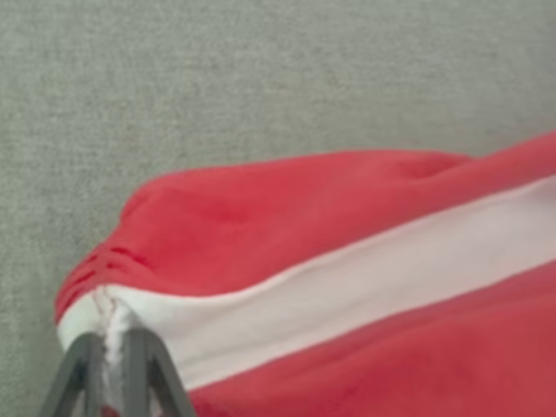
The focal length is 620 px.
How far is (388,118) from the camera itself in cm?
22.6

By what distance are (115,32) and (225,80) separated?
0.04 m

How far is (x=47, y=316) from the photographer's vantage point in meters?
0.14

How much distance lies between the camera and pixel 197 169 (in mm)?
170

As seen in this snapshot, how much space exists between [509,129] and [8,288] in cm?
18.5

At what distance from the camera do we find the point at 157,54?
0.20 metres

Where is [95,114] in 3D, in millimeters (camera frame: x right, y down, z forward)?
(-51, -27, 175)

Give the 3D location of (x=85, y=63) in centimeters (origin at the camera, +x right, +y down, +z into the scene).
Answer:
(-5.6, -4.3, 18.4)

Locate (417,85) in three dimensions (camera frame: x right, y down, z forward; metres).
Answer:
(0.045, -0.041, 0.242)

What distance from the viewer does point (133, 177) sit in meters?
0.17

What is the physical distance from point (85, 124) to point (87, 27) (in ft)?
0.13

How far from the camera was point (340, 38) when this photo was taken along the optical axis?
0.788ft

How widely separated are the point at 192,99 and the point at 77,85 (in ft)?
0.12

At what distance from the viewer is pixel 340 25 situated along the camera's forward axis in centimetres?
24.5

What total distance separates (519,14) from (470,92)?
68mm

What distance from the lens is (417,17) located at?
0.27 metres

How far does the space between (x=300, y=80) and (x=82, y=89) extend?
0.241ft

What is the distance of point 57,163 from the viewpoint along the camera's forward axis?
160mm
